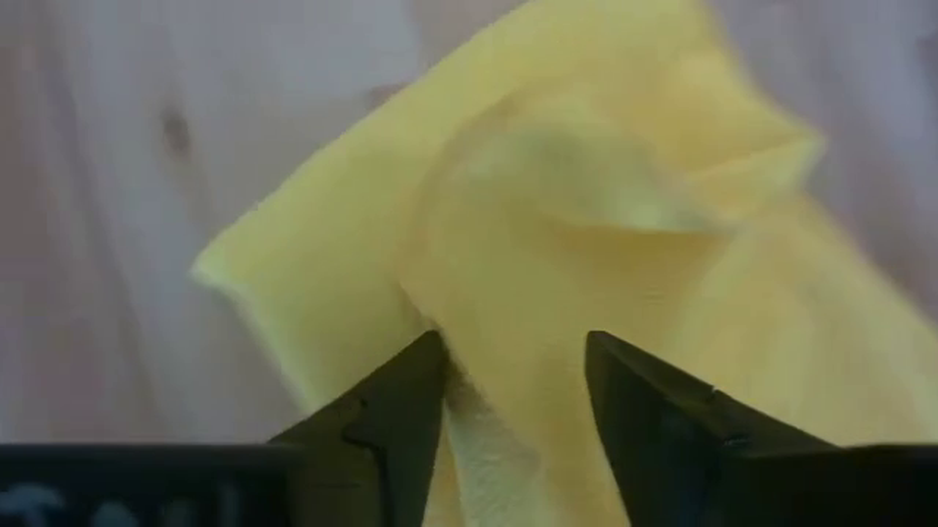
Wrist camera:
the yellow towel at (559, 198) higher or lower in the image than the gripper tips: higher
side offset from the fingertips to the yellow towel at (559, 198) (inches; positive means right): 0.5
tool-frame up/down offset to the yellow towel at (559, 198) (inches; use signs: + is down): -1.2
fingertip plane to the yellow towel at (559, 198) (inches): 1.0
